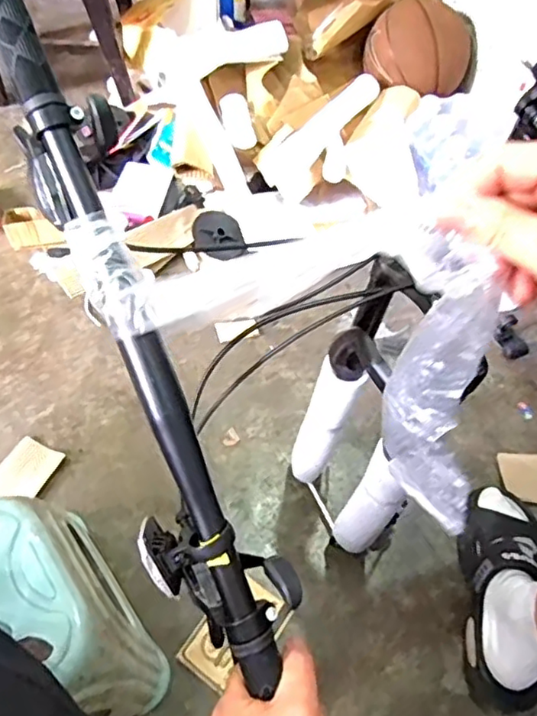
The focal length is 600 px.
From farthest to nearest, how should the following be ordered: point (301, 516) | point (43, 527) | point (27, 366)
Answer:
point (27, 366)
point (301, 516)
point (43, 527)

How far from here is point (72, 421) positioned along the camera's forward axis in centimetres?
95.5

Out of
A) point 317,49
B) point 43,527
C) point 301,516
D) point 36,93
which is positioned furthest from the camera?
point 317,49

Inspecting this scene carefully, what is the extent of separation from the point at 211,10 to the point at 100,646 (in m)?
1.277

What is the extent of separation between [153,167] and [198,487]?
2.946 feet

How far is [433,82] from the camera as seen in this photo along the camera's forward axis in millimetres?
1257

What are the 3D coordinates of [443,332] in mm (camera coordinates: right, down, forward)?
(88, -13, 300)

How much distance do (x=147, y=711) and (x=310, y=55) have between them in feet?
4.060

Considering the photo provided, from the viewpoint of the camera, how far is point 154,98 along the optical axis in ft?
4.322

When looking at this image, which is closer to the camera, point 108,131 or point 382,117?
point 108,131

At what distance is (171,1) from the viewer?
1280 mm

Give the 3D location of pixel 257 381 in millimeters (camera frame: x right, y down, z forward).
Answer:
(-18, 38, 978)

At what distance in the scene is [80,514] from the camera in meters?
0.874

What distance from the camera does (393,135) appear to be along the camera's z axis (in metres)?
1.133

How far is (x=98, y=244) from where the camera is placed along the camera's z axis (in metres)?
0.437

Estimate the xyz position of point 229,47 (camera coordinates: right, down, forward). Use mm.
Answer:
(-83, -661, 1257)

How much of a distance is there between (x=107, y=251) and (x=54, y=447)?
1.872 feet

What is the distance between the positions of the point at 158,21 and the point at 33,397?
86.4 cm

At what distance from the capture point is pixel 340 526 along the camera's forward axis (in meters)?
0.802

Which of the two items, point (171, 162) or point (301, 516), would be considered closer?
point (301, 516)

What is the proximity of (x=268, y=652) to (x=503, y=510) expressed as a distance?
544mm

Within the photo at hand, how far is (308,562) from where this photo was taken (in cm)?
84.9

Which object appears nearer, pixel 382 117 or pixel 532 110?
pixel 532 110
